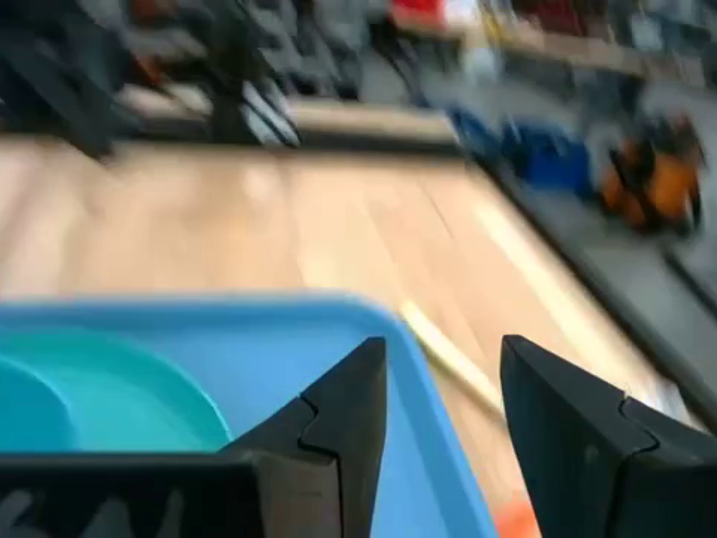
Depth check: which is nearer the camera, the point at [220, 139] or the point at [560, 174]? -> point at [220, 139]
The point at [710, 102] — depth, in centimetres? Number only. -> 399.1
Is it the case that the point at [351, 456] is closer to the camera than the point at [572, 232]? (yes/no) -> Yes.
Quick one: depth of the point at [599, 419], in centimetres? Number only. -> 6.4
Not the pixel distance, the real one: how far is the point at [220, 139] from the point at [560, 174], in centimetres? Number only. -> 256.3
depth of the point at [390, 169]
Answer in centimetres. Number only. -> 66.6
